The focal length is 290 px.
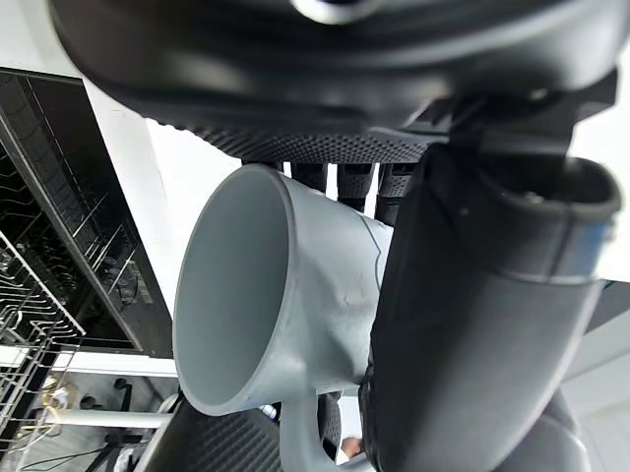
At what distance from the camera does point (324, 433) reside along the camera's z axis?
0.093 meters

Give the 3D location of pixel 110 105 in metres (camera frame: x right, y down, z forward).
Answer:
(-0.162, -0.107, 0.215)

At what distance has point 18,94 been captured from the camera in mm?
235

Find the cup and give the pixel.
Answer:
[263, 301]

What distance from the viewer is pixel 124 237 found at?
35.6 cm

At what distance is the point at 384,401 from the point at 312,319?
0.025 meters

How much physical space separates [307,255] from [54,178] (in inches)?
14.31

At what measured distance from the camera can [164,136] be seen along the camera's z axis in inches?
9.82

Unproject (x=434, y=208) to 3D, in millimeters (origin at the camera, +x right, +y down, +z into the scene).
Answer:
(17, -7, 49)

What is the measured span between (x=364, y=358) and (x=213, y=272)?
7.0 cm

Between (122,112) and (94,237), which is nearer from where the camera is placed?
(122,112)

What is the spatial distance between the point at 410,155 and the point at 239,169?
0.055m

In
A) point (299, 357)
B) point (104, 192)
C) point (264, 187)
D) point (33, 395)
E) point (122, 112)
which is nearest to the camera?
point (299, 357)

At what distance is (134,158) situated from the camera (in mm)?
247

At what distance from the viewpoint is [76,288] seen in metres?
0.443

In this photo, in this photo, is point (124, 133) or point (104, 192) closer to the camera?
point (124, 133)

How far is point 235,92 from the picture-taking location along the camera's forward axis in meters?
0.046

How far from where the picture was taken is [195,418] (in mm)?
91
